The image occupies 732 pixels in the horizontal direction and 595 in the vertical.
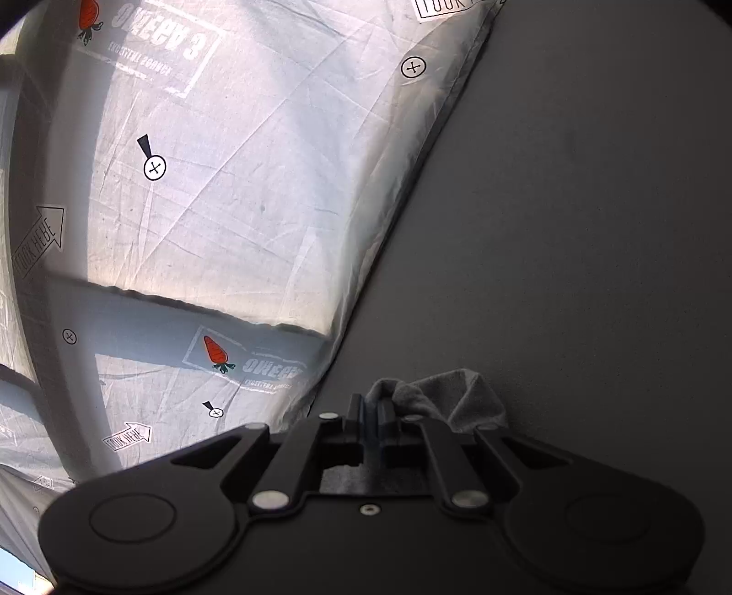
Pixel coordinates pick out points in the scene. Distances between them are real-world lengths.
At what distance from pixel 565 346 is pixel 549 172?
0.378ft

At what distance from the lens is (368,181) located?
379 millimetres

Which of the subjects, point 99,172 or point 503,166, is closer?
point 503,166

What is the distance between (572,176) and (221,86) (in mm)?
323

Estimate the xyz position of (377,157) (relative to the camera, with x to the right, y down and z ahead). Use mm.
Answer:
(5, -187, 366)

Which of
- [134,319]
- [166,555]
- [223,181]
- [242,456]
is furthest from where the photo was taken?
[134,319]

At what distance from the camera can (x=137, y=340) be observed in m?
0.40

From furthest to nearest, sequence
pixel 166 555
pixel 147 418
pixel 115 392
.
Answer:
pixel 147 418, pixel 115 392, pixel 166 555

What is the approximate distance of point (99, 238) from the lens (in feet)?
1.00

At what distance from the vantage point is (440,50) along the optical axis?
292mm

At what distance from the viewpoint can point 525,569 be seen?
0.04m

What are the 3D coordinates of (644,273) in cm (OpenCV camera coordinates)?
(12.9, -2.1, 12.3)

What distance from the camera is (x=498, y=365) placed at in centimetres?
20.5

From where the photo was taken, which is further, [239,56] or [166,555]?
[239,56]

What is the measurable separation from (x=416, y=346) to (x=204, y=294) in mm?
276

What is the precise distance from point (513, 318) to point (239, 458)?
180mm

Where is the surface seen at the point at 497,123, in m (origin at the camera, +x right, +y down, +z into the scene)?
(0.106, -0.167, 0.244)

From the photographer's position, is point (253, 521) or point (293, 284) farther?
point (293, 284)

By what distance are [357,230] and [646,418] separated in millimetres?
356

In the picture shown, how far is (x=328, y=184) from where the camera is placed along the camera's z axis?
362mm

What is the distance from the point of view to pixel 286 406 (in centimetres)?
57.0

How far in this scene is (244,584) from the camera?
3.5 cm

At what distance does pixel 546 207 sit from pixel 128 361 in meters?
0.55
